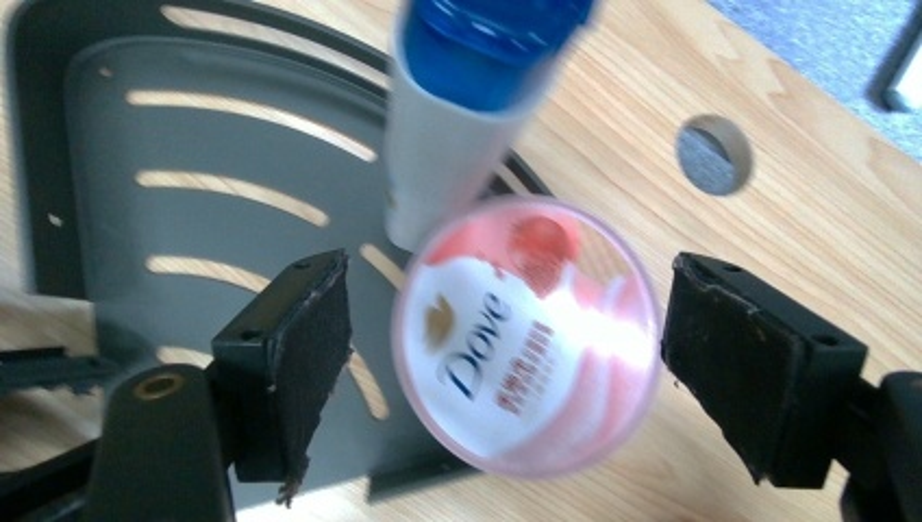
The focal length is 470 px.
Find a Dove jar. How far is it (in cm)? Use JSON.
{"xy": [527, 320], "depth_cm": 16.2}
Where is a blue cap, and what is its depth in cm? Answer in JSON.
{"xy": [481, 44], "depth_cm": 7.1}
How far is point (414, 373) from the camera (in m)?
0.153
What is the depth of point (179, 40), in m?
0.224
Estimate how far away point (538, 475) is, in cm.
15.4
